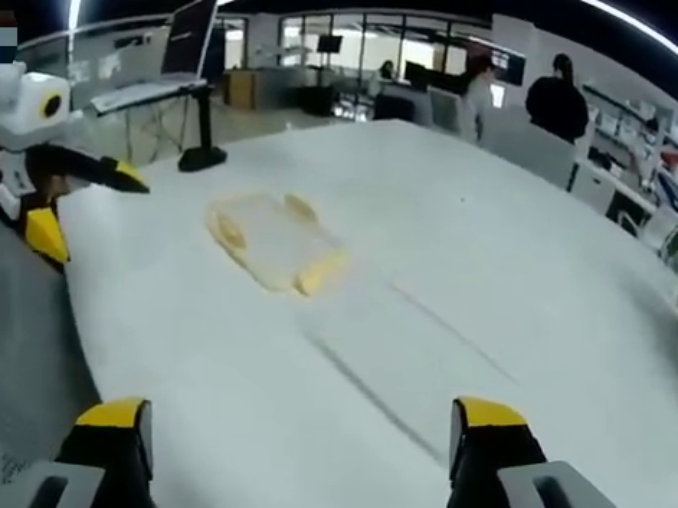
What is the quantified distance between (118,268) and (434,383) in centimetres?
33.8

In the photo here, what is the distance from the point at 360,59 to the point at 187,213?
564.2 cm

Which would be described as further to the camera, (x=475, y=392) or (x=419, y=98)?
(x=419, y=98)

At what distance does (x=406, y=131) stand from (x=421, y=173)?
0.457 metres

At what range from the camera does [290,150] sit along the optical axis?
2.114 ft

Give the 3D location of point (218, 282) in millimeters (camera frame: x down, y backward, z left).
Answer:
(28, -282, 118)

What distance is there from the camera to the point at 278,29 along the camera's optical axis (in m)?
4.770

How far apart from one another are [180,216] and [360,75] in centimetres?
526.0

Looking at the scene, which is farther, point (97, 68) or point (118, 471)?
point (97, 68)

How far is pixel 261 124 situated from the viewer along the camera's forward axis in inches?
142.74

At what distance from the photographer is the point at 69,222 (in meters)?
0.328

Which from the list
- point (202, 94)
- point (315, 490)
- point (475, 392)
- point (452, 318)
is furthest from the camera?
point (202, 94)

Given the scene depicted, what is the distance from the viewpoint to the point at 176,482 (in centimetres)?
13.1

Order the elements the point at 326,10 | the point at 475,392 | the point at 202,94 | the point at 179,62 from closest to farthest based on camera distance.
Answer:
the point at 475,392
the point at 179,62
the point at 202,94
the point at 326,10

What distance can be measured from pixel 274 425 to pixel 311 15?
257.57 inches

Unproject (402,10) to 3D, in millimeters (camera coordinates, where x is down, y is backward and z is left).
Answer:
(-4365, -4127, -1321)

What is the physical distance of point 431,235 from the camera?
0.415m

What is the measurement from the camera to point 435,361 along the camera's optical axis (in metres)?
0.244

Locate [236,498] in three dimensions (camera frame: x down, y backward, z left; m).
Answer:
(0.151, -0.135, 0.057)

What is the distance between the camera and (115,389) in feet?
0.553

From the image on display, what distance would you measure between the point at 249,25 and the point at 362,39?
219.5cm

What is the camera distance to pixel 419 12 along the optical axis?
13.208 ft

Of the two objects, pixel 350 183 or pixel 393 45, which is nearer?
pixel 350 183
